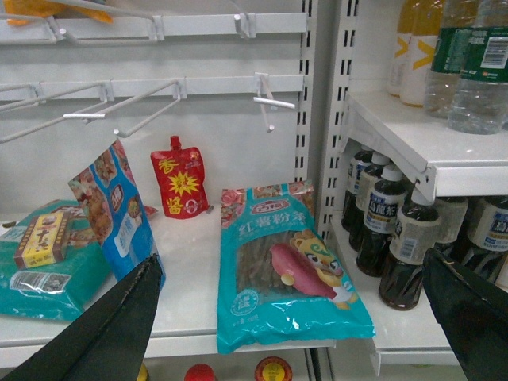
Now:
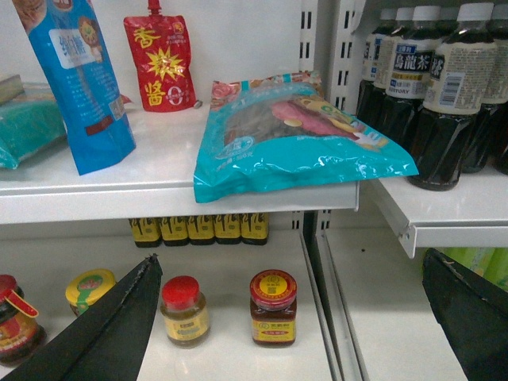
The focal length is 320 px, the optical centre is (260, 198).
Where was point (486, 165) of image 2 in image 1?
hidden
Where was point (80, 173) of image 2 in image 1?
hidden
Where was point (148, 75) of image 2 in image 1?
[170, 192]
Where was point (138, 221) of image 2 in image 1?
hidden
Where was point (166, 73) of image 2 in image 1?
[184, 190]
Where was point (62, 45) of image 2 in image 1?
[121, 243]
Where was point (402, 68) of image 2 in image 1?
[374, 211]
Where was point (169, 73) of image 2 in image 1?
[186, 190]
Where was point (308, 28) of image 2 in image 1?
[302, 146]
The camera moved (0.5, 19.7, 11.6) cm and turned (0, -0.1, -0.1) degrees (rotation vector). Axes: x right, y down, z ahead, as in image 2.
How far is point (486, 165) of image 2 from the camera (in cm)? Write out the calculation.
Same point in image 1: hidden, so can't triangulate
Depth ≈ 47.7 cm
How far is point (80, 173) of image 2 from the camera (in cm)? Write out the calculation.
Same point in image 1: hidden, so can't triangulate
Depth ≈ 34.2 cm
